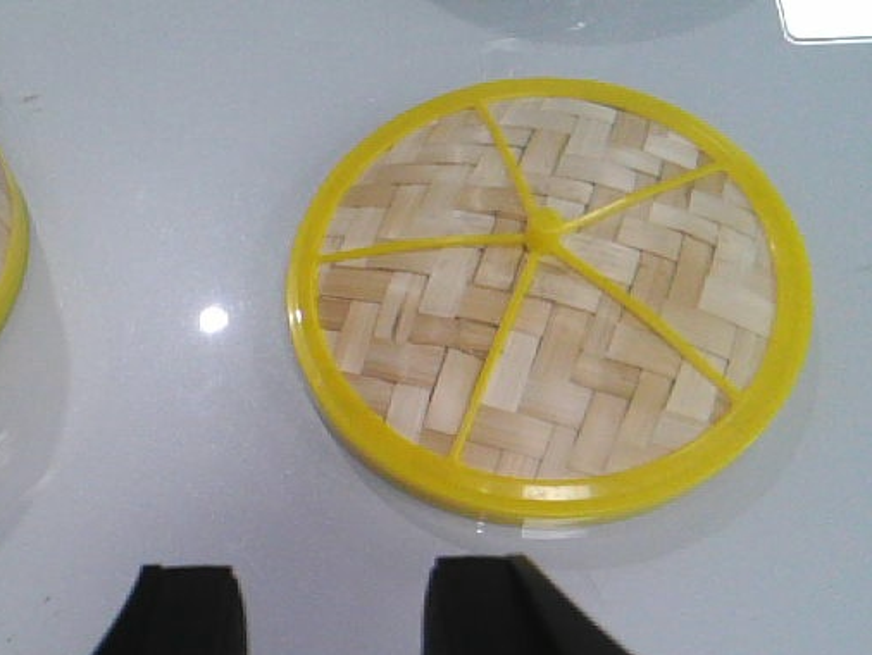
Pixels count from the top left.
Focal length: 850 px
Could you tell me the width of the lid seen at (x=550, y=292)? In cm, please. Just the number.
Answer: 21.4
